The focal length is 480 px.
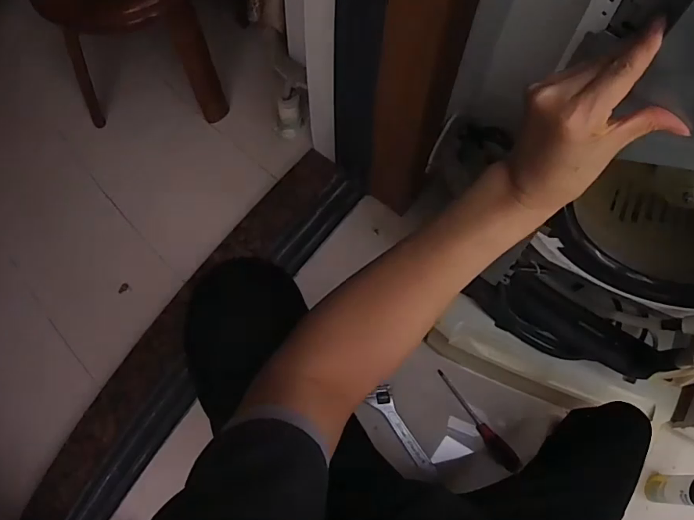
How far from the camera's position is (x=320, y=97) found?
2.728ft

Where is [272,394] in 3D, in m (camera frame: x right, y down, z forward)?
(-0.053, 0.089, 0.310)

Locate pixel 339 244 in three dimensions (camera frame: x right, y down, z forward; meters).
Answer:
(-0.013, -0.027, 0.894)

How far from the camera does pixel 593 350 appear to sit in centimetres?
76.1

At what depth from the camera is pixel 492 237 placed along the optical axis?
1.027ft

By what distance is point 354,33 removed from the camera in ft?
1.993

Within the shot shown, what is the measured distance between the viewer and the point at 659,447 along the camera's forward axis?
0.777 meters

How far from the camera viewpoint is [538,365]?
79.1 centimetres

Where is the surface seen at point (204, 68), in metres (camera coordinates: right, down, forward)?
(-0.352, -0.415, 1.020)

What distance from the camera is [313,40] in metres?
0.716

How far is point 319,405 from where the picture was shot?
1.017 ft

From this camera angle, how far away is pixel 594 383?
0.775 metres
